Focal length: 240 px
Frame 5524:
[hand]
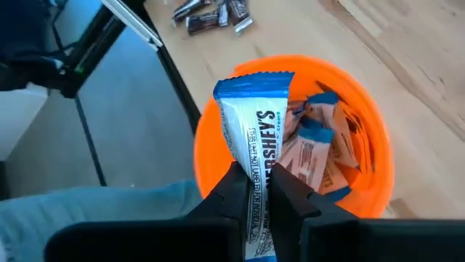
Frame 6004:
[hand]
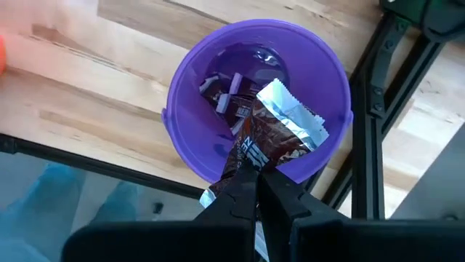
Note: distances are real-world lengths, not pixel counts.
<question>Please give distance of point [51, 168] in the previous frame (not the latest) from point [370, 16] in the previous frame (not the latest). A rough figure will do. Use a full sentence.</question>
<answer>The distance of point [51, 168] in the previous frame (not the latest) from point [370, 16] in the previous frame (not the latest) is about 282 centimetres.</answer>
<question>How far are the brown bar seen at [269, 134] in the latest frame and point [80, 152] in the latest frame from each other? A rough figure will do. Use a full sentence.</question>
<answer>Going straight from the brown bar seen at [269, 134] in the latest frame to point [80, 152] in the latest frame covers 32 centimetres.</answer>
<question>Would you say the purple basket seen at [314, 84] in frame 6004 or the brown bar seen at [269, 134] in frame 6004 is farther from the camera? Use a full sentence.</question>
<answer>Between the purple basket seen at [314, 84] in frame 6004 and the brown bar seen at [269, 134] in frame 6004, the greater distance from the camera belongs to the purple basket.</answer>
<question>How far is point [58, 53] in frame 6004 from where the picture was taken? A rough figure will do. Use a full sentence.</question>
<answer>The camera is separated from point [58, 53] in frame 6004 by 27 centimetres.</answer>
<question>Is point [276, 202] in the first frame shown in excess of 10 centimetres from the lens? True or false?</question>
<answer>false</answer>
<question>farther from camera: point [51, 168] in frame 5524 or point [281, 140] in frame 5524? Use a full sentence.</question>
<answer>Out of point [51, 168] in frame 5524 and point [281, 140] in frame 5524, the one further from the camera is point [51, 168] in frame 5524.</answer>
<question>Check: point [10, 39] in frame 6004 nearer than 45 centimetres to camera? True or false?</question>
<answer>true</answer>
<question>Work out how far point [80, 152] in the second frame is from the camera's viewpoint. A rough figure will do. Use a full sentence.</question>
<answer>The camera's distance to point [80, 152] in the second frame comes out to 32 centimetres.</answer>
